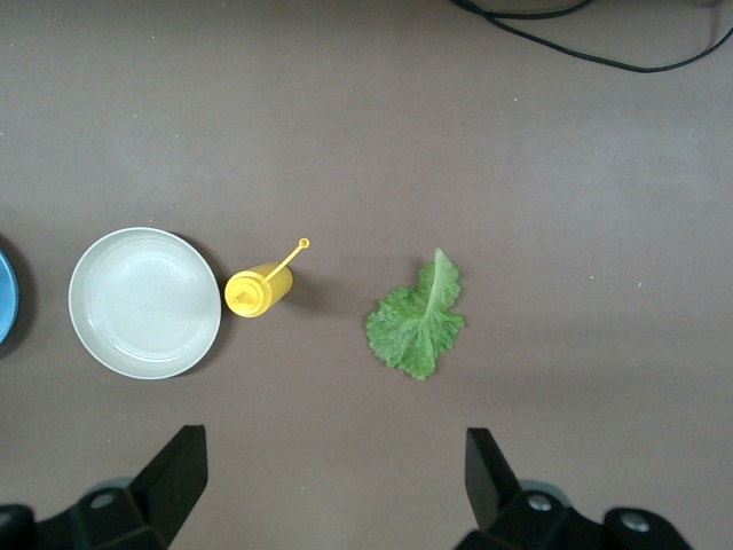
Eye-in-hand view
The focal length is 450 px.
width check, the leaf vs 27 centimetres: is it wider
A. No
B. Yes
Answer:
A.
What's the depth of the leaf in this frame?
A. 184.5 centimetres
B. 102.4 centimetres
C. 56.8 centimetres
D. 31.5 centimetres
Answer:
C.
